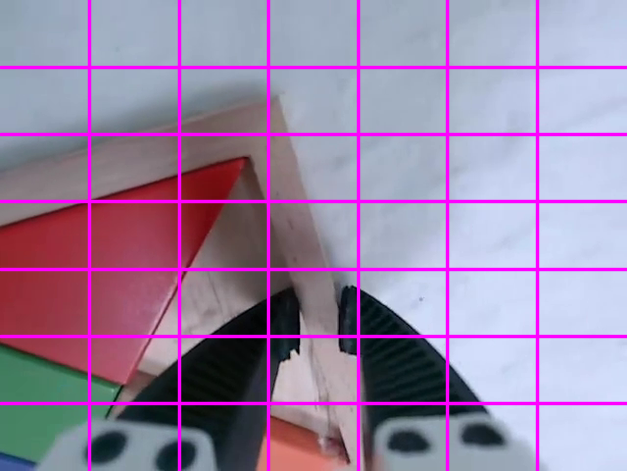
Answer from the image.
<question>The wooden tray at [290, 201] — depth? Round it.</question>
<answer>10 cm</answer>
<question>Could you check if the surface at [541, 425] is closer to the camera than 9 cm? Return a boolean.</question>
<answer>false</answer>
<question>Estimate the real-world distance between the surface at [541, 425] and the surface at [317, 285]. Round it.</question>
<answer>10 cm</answer>
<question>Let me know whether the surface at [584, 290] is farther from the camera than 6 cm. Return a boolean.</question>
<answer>true</answer>
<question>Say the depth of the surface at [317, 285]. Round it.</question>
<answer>11 cm</answer>
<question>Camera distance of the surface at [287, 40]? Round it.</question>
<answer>10 cm</answer>
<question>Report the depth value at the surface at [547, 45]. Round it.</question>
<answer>10 cm</answer>
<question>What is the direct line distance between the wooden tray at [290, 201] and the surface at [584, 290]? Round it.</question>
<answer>9 cm</answer>
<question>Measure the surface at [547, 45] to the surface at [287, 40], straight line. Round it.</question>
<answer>6 cm</answer>
